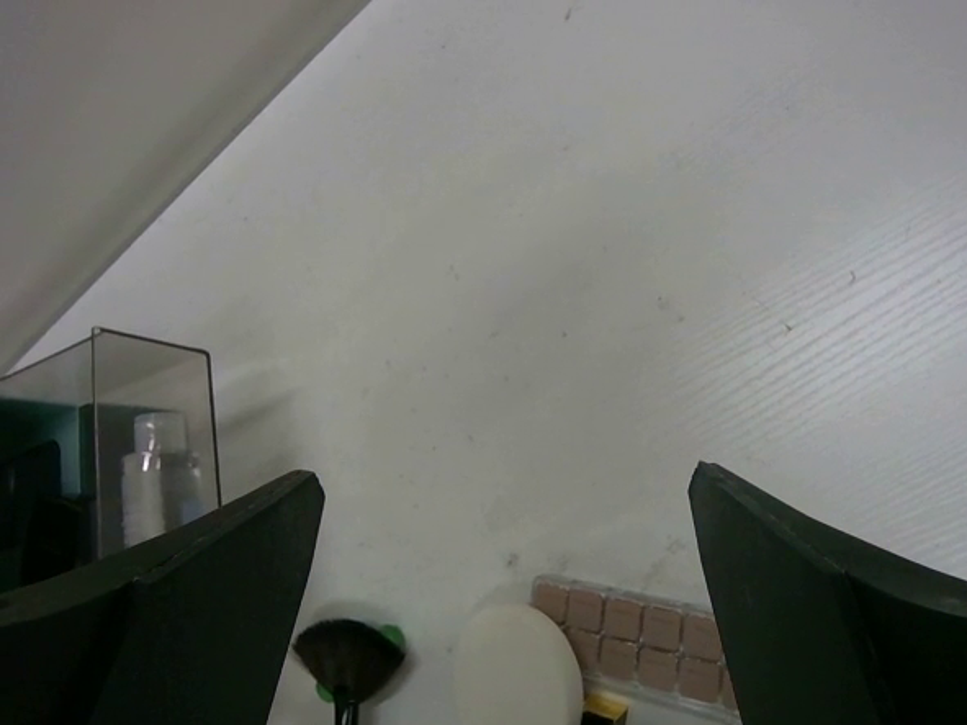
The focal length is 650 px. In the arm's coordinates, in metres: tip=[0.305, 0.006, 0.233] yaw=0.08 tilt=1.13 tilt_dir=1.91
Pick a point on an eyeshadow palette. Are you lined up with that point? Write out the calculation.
Eyeshadow palette: pixel (652, 647)
Going straight down, the gripper lands at: (717, 502)
Error right in the picture ≈ -0.035 m
Error up in the picture ≈ -0.072 m
Picture right, in the arm's axes = (cos(yaw), sin(yaw)) = (cos(0.08), sin(0.08)) = (0.997, 0.080)
Picture up, in the arm's axes = (-sin(yaw), cos(yaw)) = (-0.080, 0.997)
Move = error right × picture right + error up × picture up = -0.035 × (0.997, 0.080) + (-0.072) × (-0.080, 0.997) = (-0.029, -0.075) m
Goal = tip + move = (0.305, 0.006) + (-0.029, -0.075) = (0.276, -0.069) m
Distance to move = √((-0.029)² + (-0.075)²) = 0.080 m
Lined up (within 0.02 m)? 0.080 ≥ 0.02, so no
